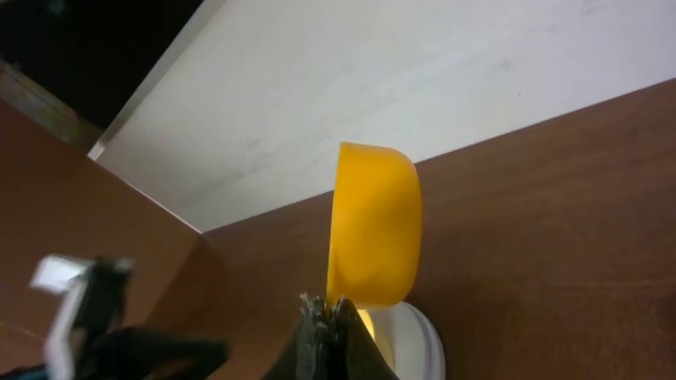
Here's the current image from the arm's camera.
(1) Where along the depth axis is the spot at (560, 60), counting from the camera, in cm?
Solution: About 39.0 centimetres
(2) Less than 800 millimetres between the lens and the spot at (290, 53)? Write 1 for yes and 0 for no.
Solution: 1
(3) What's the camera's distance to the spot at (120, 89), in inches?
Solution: About 31.5 inches
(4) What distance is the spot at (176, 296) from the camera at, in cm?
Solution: About 88.1 centimetres
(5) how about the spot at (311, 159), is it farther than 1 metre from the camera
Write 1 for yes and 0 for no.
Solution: 0
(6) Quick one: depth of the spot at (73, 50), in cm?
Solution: About 77.4 centimetres
